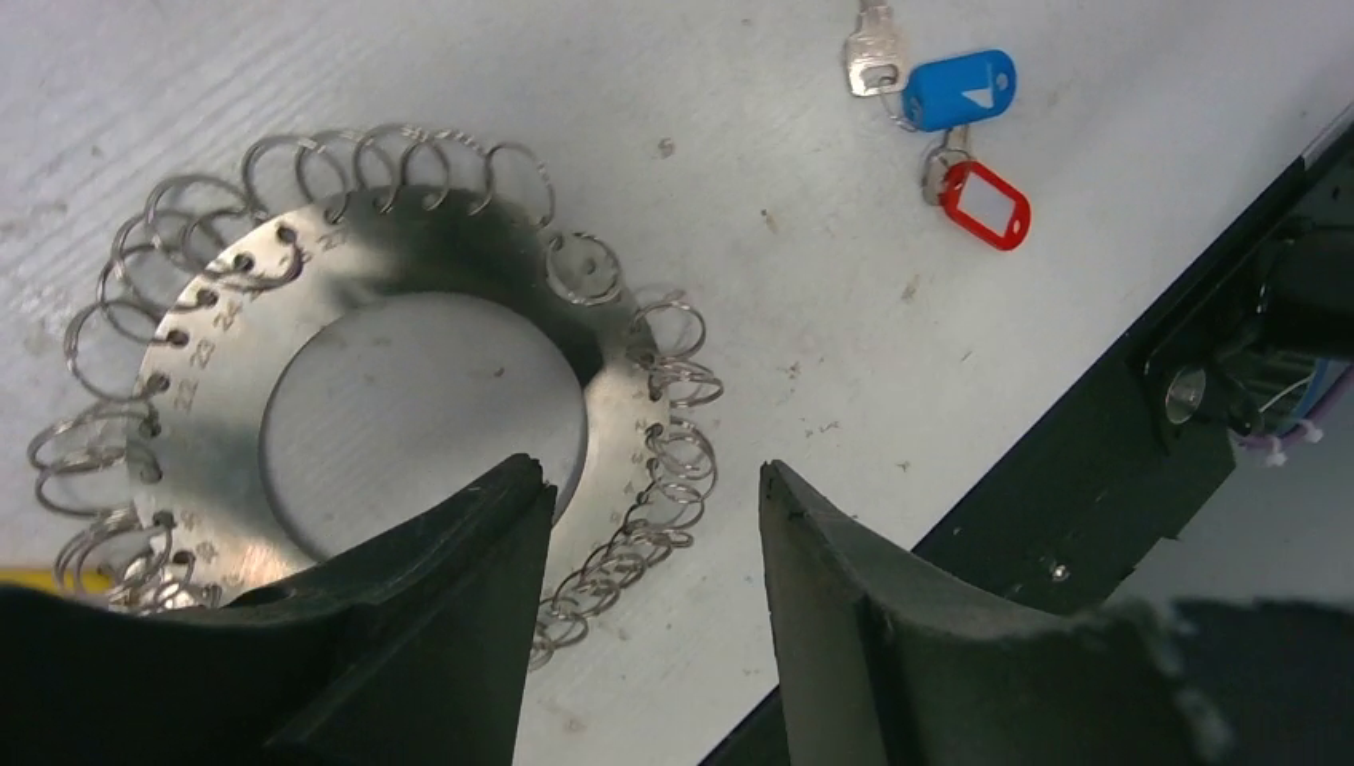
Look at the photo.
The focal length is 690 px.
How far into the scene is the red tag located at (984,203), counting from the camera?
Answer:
The camera is 255 mm from the red tag located at (984,203).
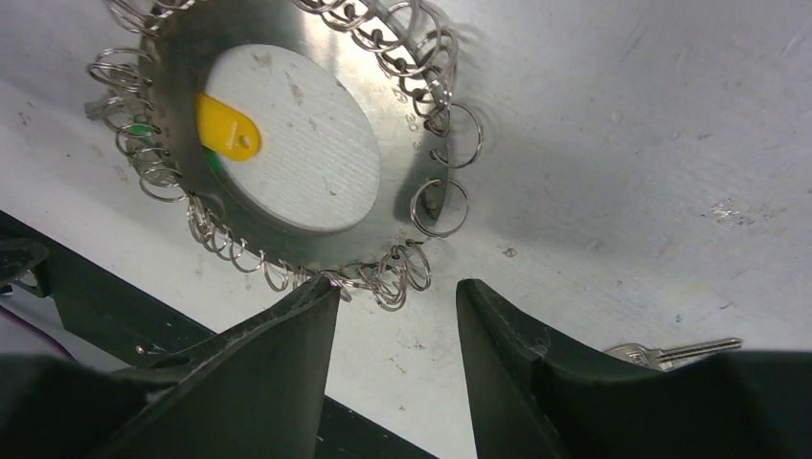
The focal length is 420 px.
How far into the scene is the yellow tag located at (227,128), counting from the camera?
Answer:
The camera is 180 mm from the yellow tag located at (227,128).
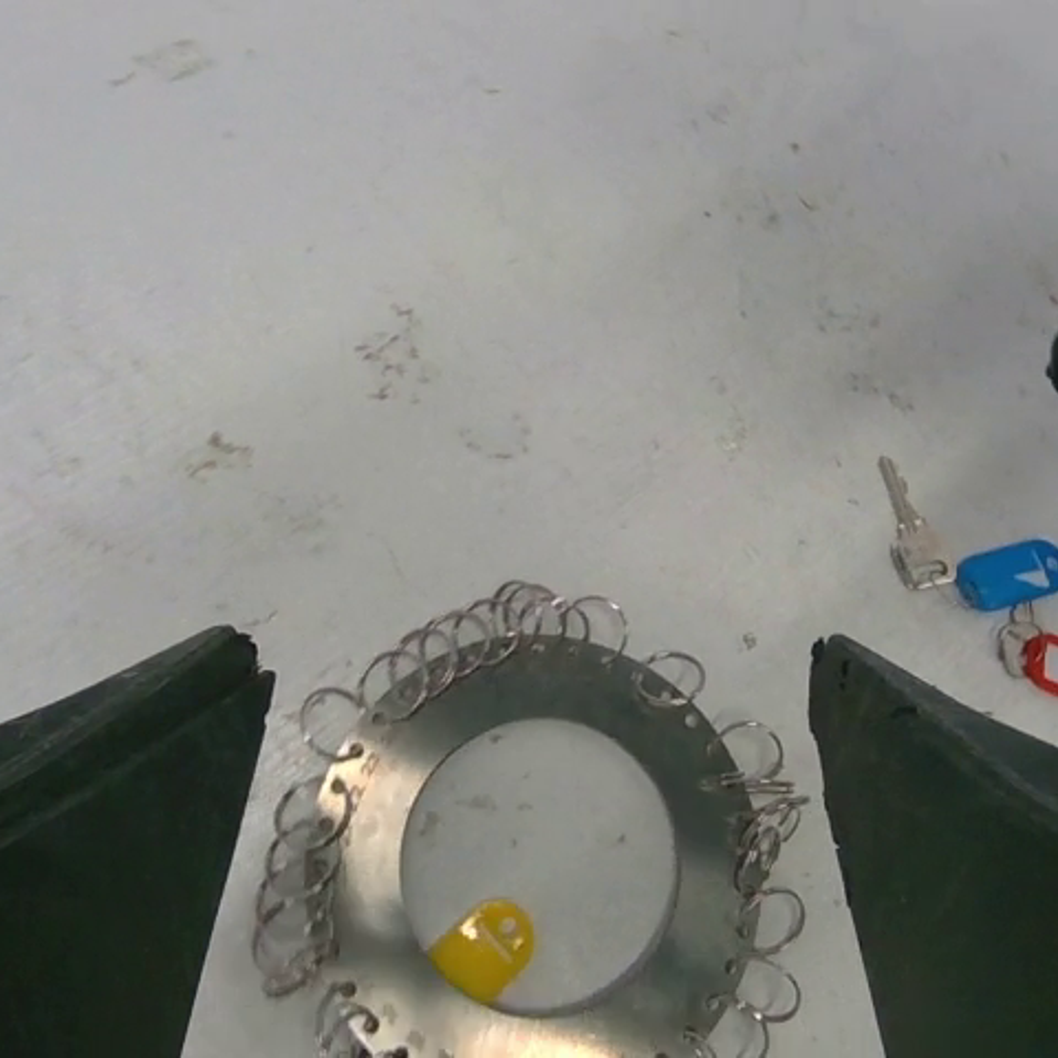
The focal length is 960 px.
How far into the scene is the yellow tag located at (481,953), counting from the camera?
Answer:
The camera is 278 mm from the yellow tag located at (481,953).
